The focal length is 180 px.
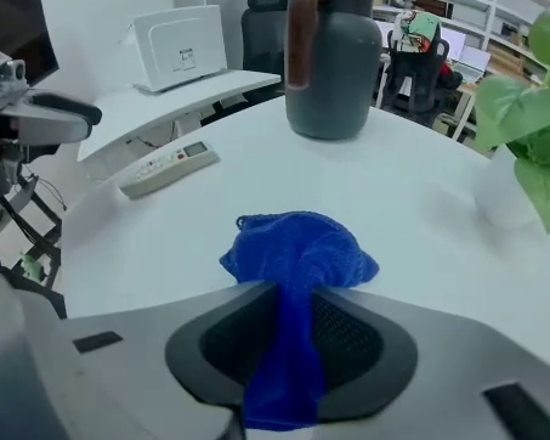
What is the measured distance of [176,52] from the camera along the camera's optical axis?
409 millimetres

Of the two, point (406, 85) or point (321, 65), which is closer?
point (321, 65)

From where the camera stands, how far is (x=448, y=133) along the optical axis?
4.208 feet

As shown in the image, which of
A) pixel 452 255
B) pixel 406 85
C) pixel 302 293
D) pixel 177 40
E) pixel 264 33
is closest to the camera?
pixel 302 293

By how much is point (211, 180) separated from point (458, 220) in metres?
0.295

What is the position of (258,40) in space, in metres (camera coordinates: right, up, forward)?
(-0.122, 0.956, 0.720)

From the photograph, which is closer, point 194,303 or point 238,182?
point 194,303

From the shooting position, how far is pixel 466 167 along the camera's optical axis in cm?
19.6

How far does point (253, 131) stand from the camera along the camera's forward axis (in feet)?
0.928

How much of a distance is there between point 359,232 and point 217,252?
129 mm

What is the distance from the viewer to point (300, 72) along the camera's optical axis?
14.1 centimetres

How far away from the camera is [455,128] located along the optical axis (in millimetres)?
1205

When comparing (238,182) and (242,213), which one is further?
(238,182)

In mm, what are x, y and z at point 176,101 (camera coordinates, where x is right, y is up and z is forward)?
(-269, 300, 398)

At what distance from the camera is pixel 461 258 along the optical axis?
0.415ft

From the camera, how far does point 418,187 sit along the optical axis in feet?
0.598

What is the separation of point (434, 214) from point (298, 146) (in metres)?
0.196

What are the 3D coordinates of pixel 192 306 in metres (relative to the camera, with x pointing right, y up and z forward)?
(-0.037, -0.039, 0.077)

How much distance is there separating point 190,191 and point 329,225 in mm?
168

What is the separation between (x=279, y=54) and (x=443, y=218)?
102.9cm

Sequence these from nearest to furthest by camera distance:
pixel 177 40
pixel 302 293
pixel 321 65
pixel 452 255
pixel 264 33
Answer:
pixel 302 293 → pixel 452 255 → pixel 321 65 → pixel 177 40 → pixel 264 33

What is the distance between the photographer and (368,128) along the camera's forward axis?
0.272 meters

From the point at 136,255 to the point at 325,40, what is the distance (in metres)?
0.294
